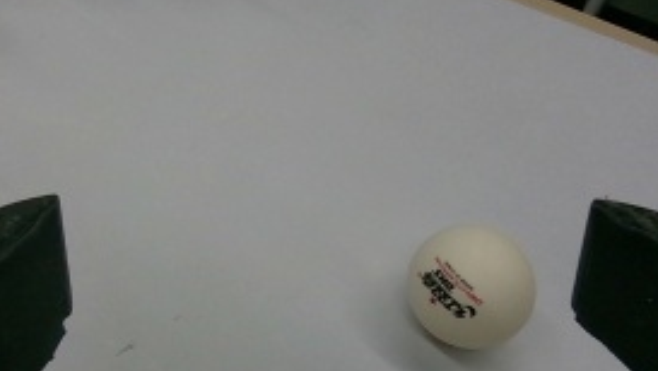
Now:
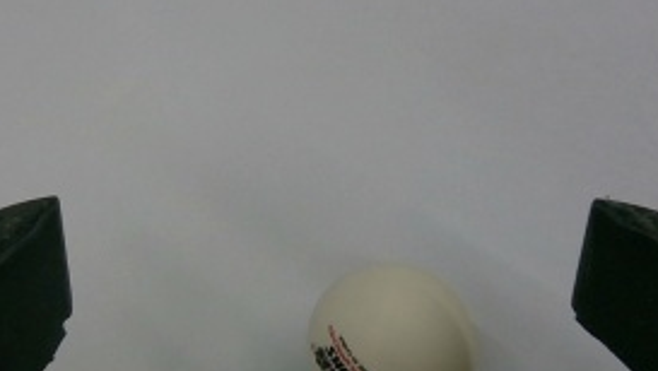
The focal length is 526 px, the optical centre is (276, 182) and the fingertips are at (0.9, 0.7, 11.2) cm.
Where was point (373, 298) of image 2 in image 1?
[468, 239]
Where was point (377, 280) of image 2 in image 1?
[466, 232]
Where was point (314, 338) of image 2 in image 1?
[419, 269]
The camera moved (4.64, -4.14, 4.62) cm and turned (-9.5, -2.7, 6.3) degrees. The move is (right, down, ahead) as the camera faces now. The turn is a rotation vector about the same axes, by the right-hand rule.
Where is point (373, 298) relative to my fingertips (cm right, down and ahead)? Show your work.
Match in image 1: (468, 239)
Lens distortion: small
Corrected for the turn = (468, 239) rotated by (9.5, 2.7, -6.3) degrees = (497, 129)
Shift in y = 129 − 298 = -169 px
Pixels from centre = 129 − 182 = -53 px
Depth = (focal length × move down − pixels from centre × move ahead) / shift = (526 × (-4.14) − (-53) × 4.62) / (-169) = (-2177.64 − (-244.86)) / (-169) = -1932.78 / (-169) = 11.4 cm
Right of the camera = (x − centre x) × depth / focal length = (373 − 276) × 11.4 / 526 = 2.1 cm
Down from the camera = (y − centre y) × depth / focal length = (298 − 182) × 11.4 / 526 = 2.5 cm
From the fingertips = (right, down, depth) − fingertips = (2.1, 2.5, 11.4) − (0.9, 0.7, 11.2) = (1.2, 1.8, 0.2) cm
Is that point where the fingertips would close? no
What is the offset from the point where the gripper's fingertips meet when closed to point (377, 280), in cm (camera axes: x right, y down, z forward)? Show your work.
Match in image 1: (466, 232)
Lens distortion: small
Corrected for the turn = (466, 232) rotated by (9.5, 2.7, -6.3) degrees = (494, 122)
Shift in y = 122 − 280 = -158 px
Pixels from centre = 122 − 182 = -60 px
Depth = (focal length × move down − pixels from centre × move ahead) / shift = (526 × (-4.14) − (-60) × 4.62) / (-158) = (-2177.64 − (-277.2)) / (-158) = -1900.44 / (-158) = 12.0 cm
Right of the camera = (x − centre x) × depth / focal length = (377 − 276) × 12.0 / 526 = 2.3 cm
Down from the camera = (y − centre y) × depth / focal length = (280 − 182) × 12.0 / 526 = 2.2 cm
From the fingertips = (right, down, depth) − fingertips = (2.3, 2.2, 12.0) − (0.9, 0.7, 11.2) = (1.4, 1.5, 0.8) cm
Is that point where the fingertips would close? maybe
